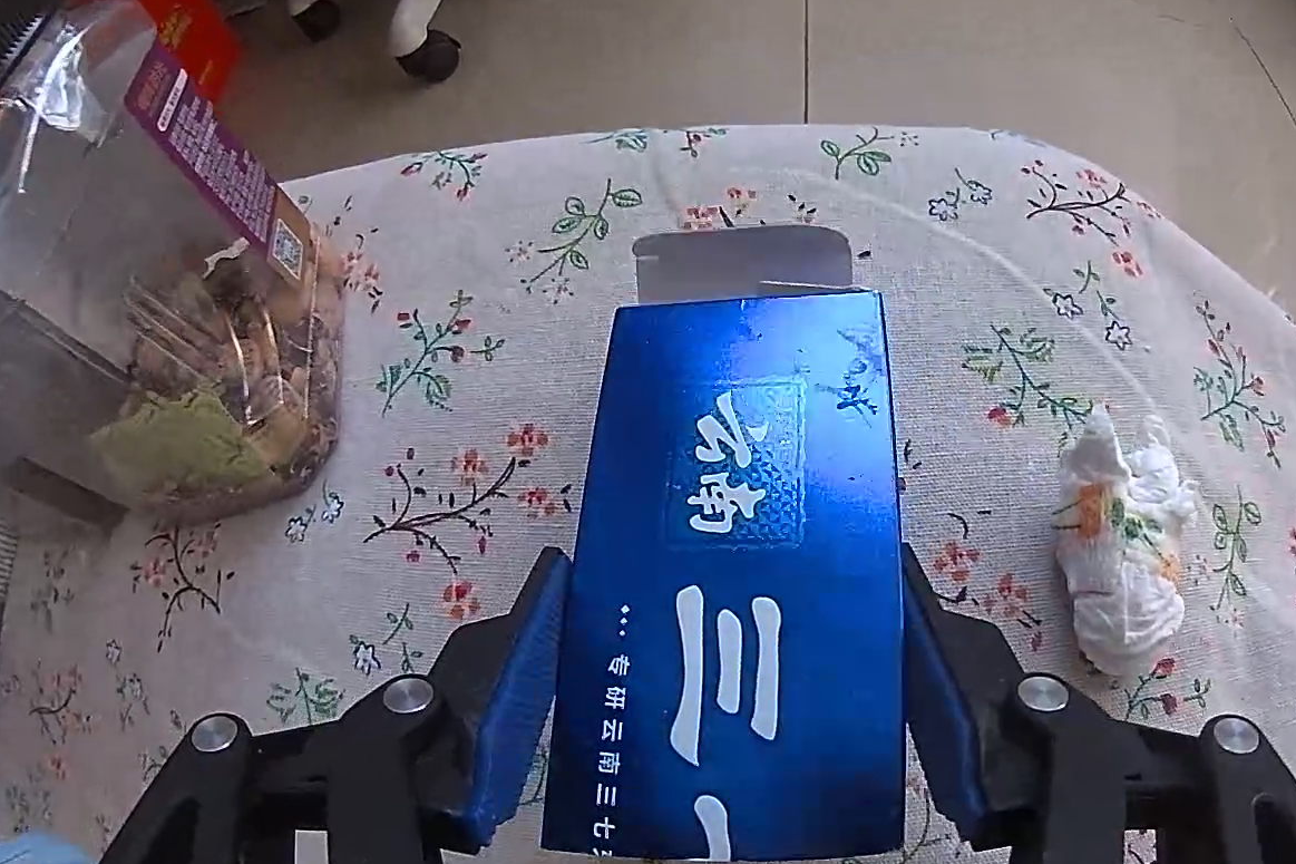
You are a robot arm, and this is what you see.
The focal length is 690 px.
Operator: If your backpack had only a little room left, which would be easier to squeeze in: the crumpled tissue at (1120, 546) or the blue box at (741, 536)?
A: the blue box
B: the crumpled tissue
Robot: B: the crumpled tissue
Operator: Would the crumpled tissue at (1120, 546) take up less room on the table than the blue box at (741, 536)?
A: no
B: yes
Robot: B: yes
